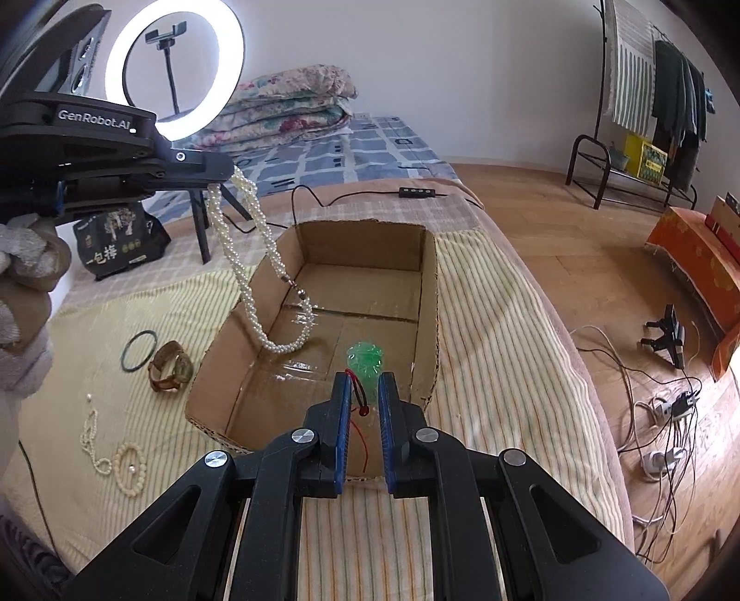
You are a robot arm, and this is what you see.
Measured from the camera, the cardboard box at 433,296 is 9 inches away.
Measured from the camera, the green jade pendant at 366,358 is 6 inches away.
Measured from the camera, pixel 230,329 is 9 inches away.
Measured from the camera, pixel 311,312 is 12 inches away.
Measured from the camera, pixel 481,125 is 52 inches away.
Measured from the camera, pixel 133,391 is 10 inches away.
